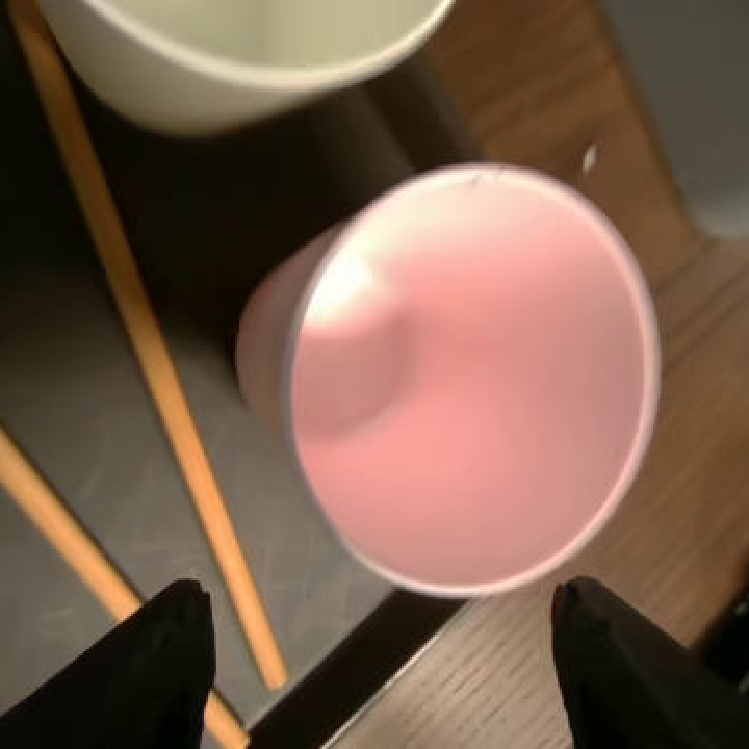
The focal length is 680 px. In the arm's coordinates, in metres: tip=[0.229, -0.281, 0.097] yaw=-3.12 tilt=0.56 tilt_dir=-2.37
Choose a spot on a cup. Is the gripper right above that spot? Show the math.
Cup: at (448, 340)
Going straight down, the gripper lands at: (220, 469)
Gap right in the image ≈ 0.055 m
Gap up in the image ≈ 0.036 m
Image right, in the arm's axes = (cos(yaw), sin(yaw)) = (cos(-3.12), sin(-3.12)) = (-1.000, -0.022)
Image up, in the arm's axes = (-sin(yaw), cos(yaw)) = (0.022, -1.000)
Move = gap right × image right + gap up × image up = 0.055 × (-1.000, -0.022) + 0.036 × (0.022, -1.000) = (-0.054, -0.037) m
New position = tip + move = (0.229, -0.281) + (-0.054, -0.037) = (0.175, -0.318) m
Length of the move = √((-0.054)² + (-0.037)²) = 0.065 m
Lined up (within 0.02 m)? 0.065 ≥ 0.02, so no
